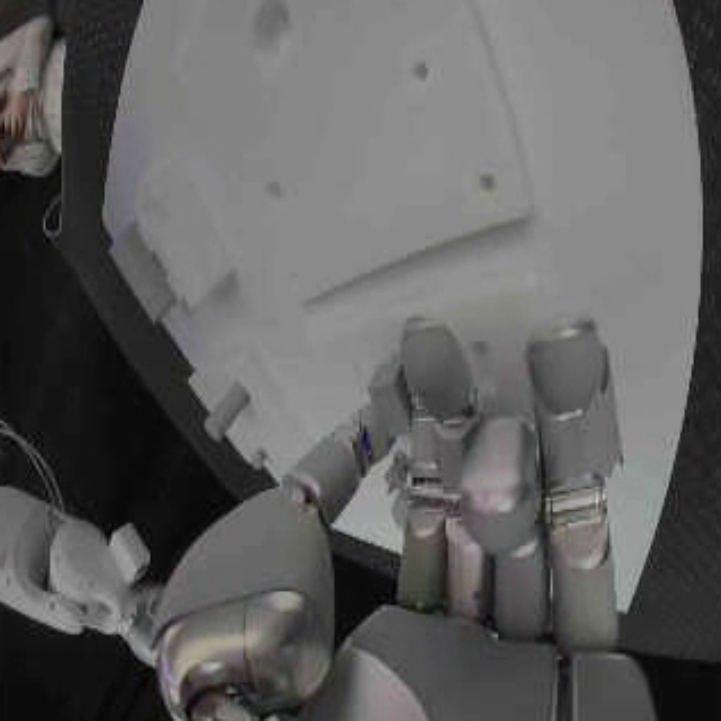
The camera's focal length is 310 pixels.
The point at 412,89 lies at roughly 3 inches from the camera.
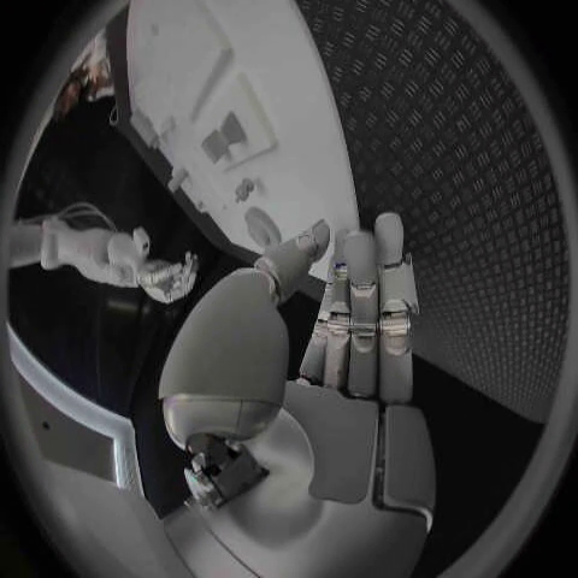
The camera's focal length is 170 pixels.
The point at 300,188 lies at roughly 5 inches from the camera.
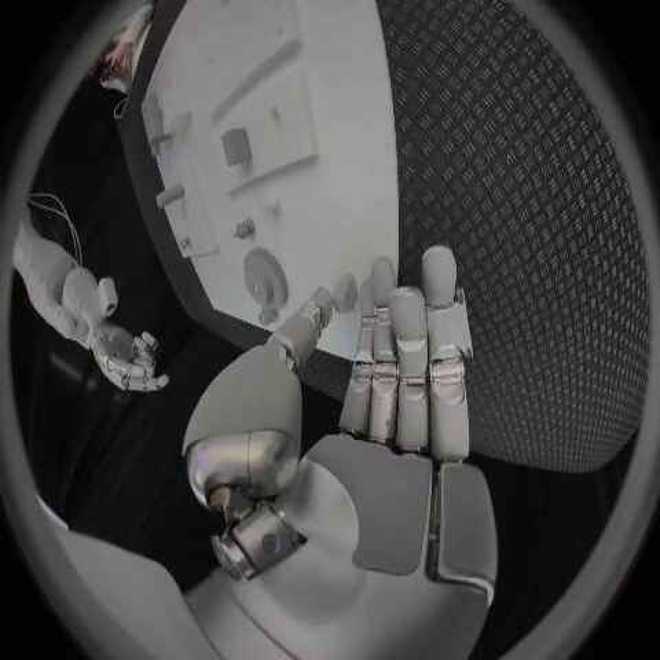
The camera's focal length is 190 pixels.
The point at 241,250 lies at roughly 8 inches from the camera.
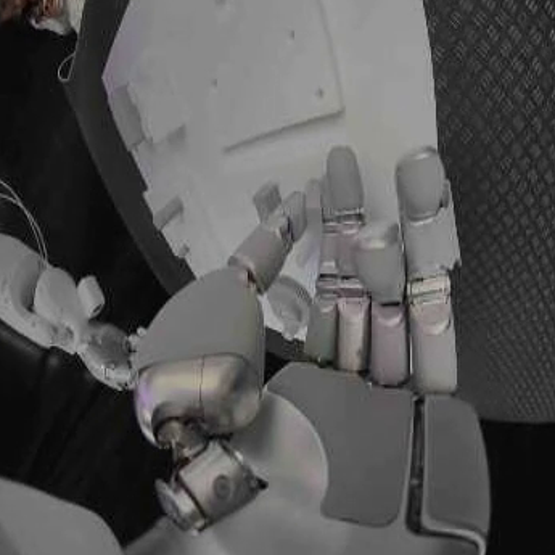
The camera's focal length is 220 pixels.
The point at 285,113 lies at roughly 4 inches from the camera.
